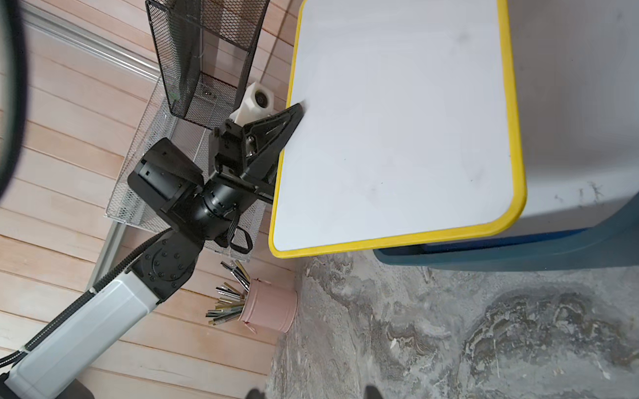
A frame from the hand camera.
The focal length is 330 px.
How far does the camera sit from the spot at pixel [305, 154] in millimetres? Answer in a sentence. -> I'd estimate 301 mm.
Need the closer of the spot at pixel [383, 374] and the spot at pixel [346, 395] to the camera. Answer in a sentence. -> The spot at pixel [383, 374] sits closer.
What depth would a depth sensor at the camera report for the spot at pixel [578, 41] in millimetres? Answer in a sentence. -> The spot at pixel [578, 41] sits about 250 mm away.
